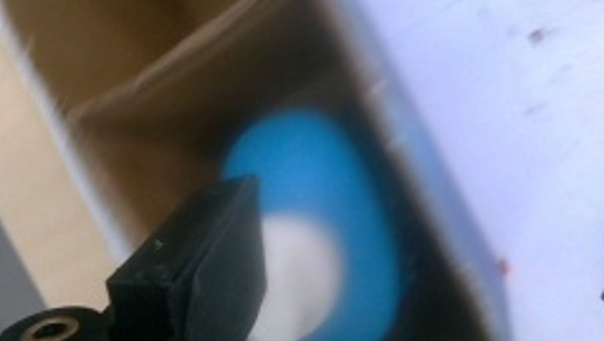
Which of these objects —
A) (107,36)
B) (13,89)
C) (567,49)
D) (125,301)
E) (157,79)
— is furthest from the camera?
(13,89)

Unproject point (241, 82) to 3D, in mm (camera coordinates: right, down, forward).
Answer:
(-25, -38, 248)

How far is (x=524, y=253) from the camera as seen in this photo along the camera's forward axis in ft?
1.007

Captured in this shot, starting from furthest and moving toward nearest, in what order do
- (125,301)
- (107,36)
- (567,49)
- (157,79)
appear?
1. (567,49)
2. (107,36)
3. (157,79)
4. (125,301)

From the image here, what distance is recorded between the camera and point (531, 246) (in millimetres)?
305

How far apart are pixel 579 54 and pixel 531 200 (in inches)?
3.43

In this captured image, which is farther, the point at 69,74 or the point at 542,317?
the point at 542,317

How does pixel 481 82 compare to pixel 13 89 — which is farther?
pixel 13 89

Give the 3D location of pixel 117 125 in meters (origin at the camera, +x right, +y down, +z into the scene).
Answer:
(-0.066, -0.016, 0.213)

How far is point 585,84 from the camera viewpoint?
29.2 cm

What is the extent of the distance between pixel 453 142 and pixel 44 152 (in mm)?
289

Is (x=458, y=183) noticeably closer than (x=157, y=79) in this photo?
No

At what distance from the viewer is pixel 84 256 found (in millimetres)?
415

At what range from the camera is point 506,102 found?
1.001 ft

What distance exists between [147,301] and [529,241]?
0.924 ft

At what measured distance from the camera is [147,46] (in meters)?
0.283

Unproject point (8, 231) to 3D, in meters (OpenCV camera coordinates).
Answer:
(-0.213, 0.046, 0.438)

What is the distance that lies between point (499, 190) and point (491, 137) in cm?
3.1

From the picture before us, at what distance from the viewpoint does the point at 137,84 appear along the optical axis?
0.198m

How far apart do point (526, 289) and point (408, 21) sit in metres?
0.173

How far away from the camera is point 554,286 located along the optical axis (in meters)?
0.303

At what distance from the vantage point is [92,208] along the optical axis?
1.336 feet

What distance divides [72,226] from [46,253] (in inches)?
1.26
